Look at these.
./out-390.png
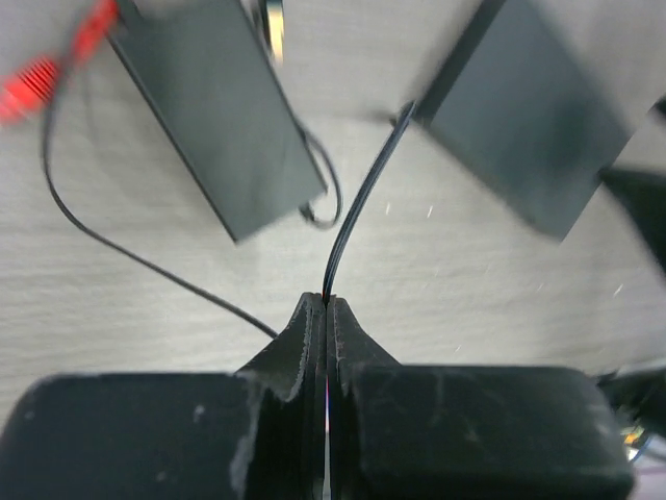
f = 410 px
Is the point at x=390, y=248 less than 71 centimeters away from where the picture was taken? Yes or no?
Yes

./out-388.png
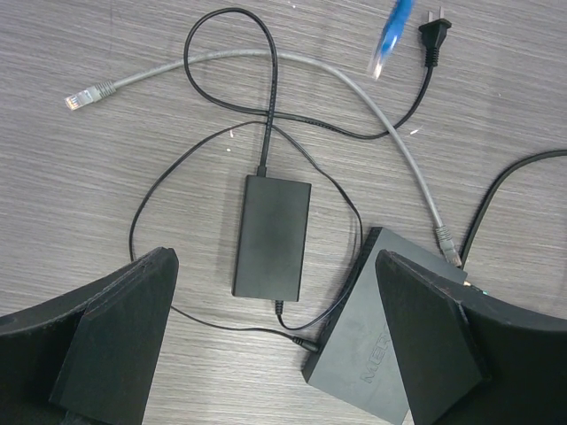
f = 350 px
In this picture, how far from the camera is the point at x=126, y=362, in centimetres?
It's roughly 10.0 centimeters from the lens.

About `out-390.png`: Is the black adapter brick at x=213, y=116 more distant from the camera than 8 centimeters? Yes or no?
Yes

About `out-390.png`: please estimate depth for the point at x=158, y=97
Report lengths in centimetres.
Looks like 17.4 centimeters.

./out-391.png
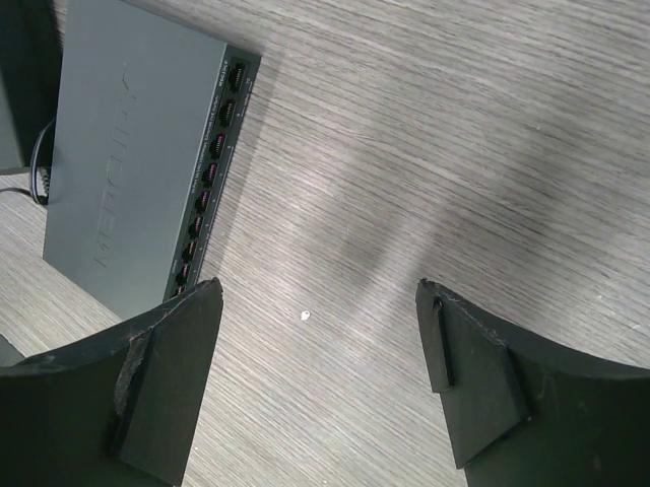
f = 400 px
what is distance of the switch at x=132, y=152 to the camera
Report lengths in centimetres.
Around 19.5 centimeters.

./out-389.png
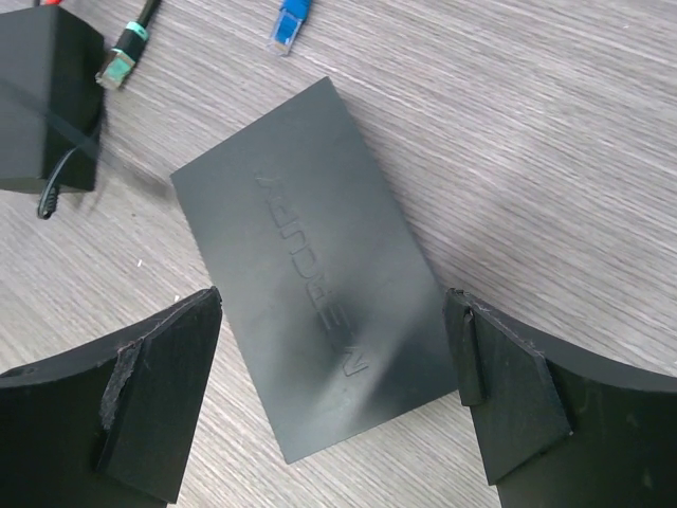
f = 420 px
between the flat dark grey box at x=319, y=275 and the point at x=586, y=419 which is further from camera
I think the flat dark grey box at x=319, y=275.

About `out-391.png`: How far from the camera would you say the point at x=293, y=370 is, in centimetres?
I'd say 21.0 centimeters.

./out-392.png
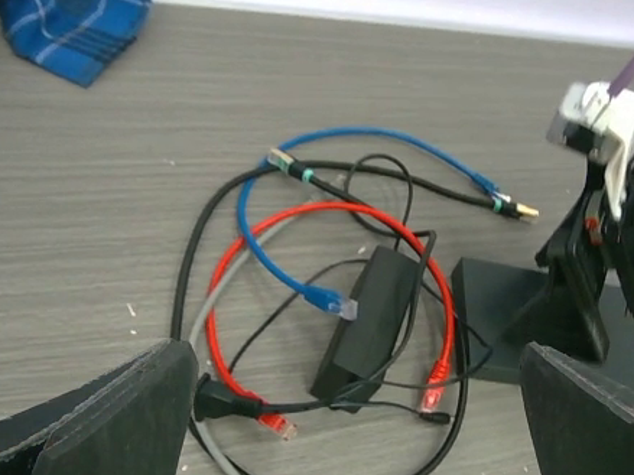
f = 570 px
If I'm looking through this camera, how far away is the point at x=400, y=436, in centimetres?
It's roughly 38.6 centimeters from the lens.

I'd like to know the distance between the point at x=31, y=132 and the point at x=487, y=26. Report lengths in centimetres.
It comes to 55.5 centimeters.

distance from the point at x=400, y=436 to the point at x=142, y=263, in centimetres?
Roughly 22.7 centimeters in a straight line.

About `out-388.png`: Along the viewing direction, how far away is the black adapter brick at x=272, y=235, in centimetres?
Estimated at 29.7 centimeters.

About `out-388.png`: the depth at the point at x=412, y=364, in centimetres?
It's 11.0 centimeters away.

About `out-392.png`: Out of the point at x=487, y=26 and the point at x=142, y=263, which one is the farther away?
The point at x=487, y=26 sits farther back.

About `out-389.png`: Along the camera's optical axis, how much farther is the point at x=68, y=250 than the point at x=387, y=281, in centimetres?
It's 8.2 centimeters deeper.

